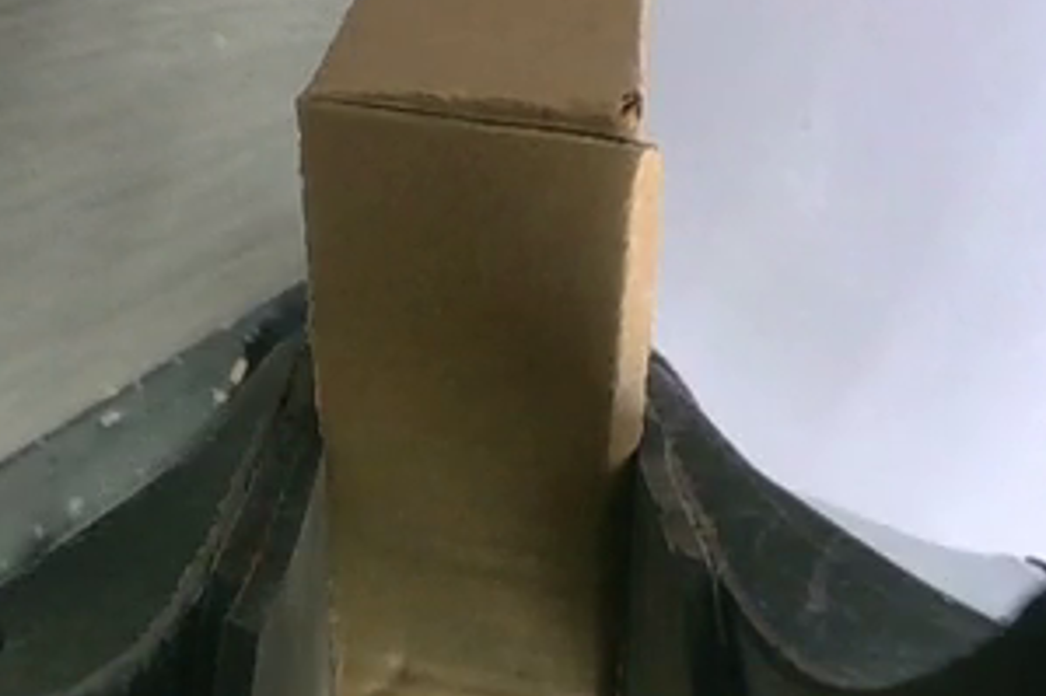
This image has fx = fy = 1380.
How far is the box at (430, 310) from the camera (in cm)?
11.1
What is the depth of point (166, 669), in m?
0.057
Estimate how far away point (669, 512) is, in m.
0.095
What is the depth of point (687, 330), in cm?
82.7
